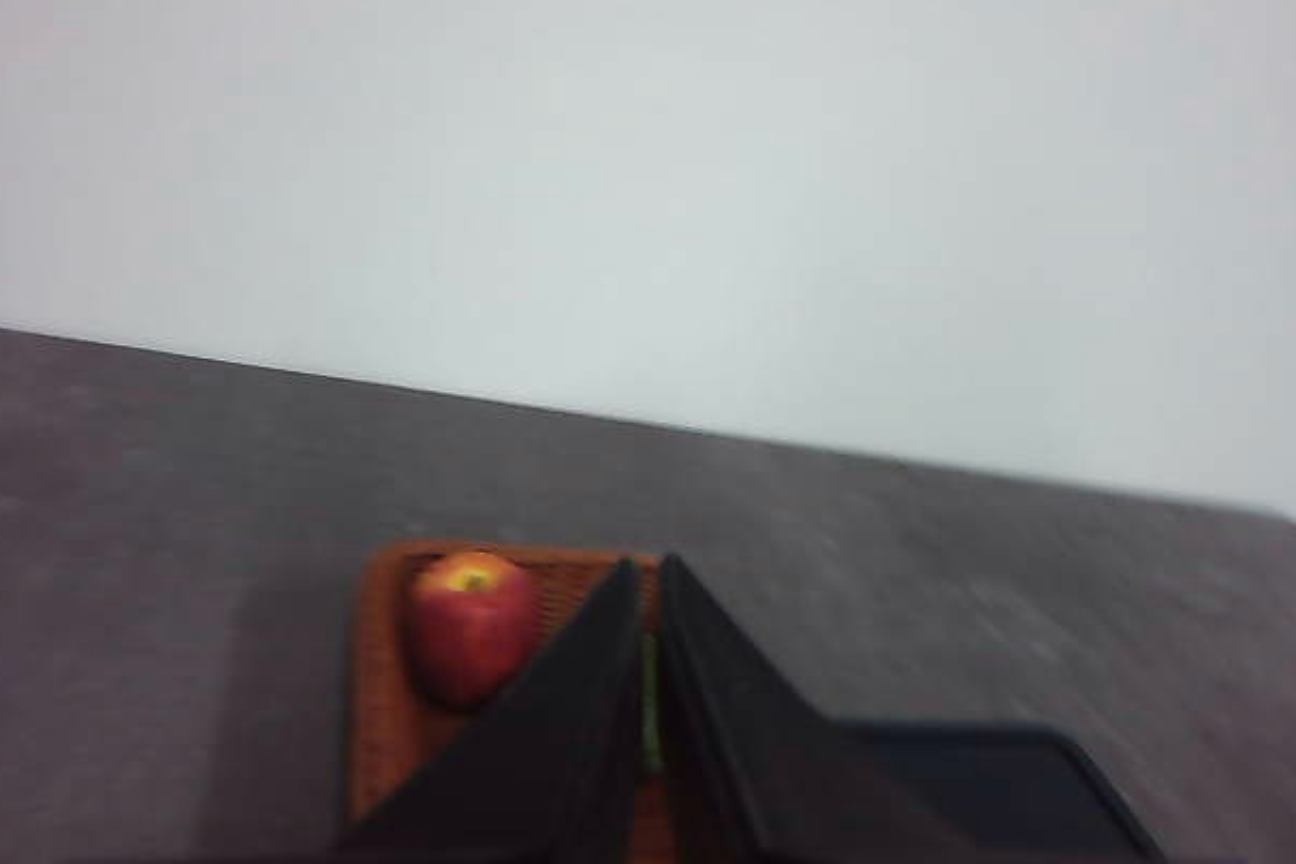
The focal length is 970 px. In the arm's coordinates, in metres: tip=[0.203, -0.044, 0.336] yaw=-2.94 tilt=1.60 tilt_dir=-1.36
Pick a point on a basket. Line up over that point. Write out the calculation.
Basket: at (381, 692)
Going straight down, the gripper lands: below the image
Error right in the image: about -0.062 m
Error up in the image: about 0.258 m
Image right, in the arm's axes = (cos(yaw), sin(yaw)) = (cos(-2.94), sin(-2.94)) = (-0.980, -0.200)
Image up, in the arm's axes = (-sin(yaw), cos(yaw)) = (0.200, -0.980)
Move = error right * image right + error up * image up = -0.062 * (-0.980, -0.200) + 0.258 * (0.200, -0.980) = (0.112, -0.240) m
New position = tip + move = (0.203, -0.044) + (0.112, -0.240) = (0.315, -0.284) m
Distance to move = sqrt(0.112^2 + (-0.240)^2) = 0.265 m
Lined up to begin with (within 0.02 m)? 0.265 >= 0.02, so no
